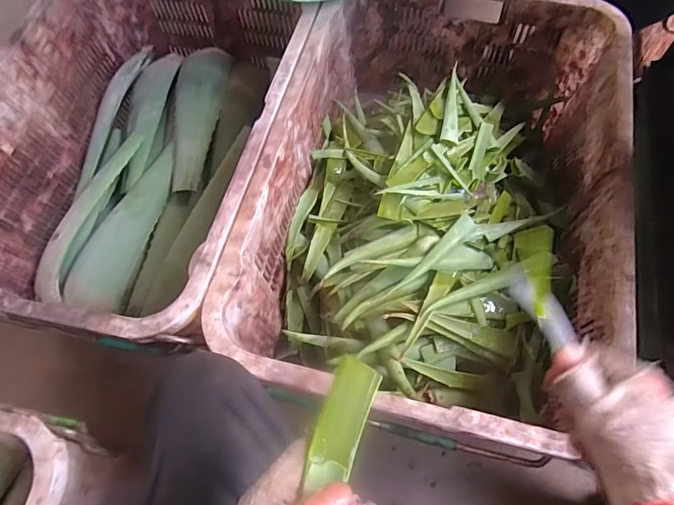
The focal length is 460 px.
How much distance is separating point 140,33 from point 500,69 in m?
0.771

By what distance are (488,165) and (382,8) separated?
1.189 feet

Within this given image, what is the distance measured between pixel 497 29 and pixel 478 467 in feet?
2.506

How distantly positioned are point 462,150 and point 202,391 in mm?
505

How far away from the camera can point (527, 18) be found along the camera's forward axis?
0.759 m

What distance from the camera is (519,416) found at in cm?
62.1

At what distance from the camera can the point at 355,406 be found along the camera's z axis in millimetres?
304

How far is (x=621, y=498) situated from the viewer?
277 millimetres

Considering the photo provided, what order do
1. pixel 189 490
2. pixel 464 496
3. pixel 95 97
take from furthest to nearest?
pixel 95 97 → pixel 464 496 → pixel 189 490

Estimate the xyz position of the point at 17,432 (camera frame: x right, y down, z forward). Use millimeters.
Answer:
(-332, 187, 497)

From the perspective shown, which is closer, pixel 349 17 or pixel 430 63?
pixel 349 17

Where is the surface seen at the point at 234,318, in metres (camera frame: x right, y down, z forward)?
(-0.126, 0.082, 0.578)

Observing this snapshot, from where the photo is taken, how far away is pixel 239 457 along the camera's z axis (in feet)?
1.292

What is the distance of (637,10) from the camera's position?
810 mm

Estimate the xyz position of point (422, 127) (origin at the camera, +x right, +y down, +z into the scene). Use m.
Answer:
(0.138, -0.201, 0.721)

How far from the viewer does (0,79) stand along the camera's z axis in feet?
2.470

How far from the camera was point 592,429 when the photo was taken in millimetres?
300

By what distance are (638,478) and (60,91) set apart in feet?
3.319

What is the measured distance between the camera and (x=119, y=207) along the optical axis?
86.2cm

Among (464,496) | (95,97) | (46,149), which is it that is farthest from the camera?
(95,97)

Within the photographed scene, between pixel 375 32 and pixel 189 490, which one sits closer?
pixel 189 490

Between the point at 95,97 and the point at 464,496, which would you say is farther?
the point at 95,97

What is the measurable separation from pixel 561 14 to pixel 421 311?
0.555m
